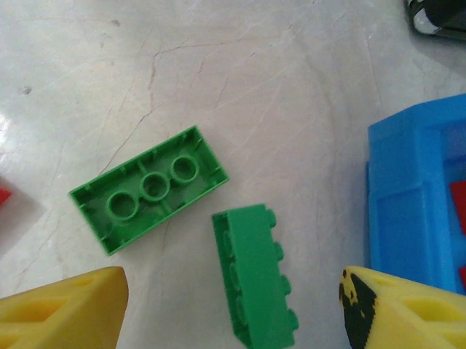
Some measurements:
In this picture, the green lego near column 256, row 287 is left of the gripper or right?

Right.

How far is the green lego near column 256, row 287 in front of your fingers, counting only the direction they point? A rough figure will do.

0.02 m.

